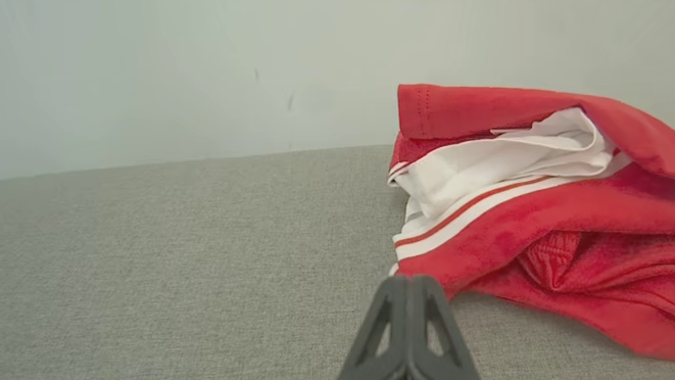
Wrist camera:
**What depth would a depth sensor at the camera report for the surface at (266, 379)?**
0.248 meters.

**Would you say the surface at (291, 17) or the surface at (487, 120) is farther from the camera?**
The surface at (291, 17).

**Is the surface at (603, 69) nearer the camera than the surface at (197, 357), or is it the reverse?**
The surface at (197, 357).

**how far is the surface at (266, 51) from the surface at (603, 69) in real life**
0.400 meters.

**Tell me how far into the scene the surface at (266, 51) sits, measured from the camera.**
0.611 meters.

